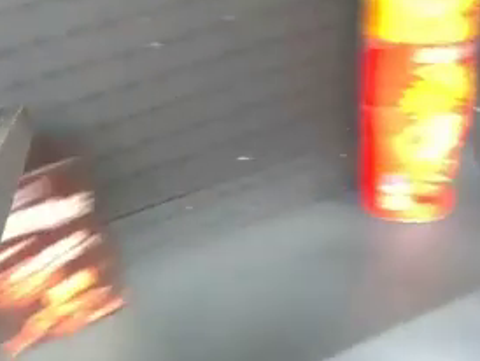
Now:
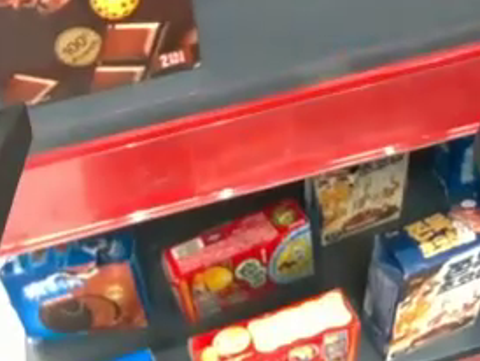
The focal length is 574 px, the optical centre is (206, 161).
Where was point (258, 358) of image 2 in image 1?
out of view
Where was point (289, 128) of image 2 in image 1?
out of view
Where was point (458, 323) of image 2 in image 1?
out of view
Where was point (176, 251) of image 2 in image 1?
out of view
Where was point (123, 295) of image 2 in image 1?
out of view
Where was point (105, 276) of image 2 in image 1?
out of view
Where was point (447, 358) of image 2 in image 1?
out of view
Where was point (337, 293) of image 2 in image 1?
out of view
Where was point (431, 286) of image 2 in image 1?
out of view
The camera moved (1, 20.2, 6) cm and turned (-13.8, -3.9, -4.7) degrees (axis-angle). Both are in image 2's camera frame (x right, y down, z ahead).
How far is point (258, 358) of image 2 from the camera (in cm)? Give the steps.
Match in image 1: out of view, so can't triangulate
Estimated depth ≈ 45.8 cm
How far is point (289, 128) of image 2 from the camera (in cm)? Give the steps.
Match in image 1: out of view, so can't triangulate
Estimated depth ≈ 23.4 cm
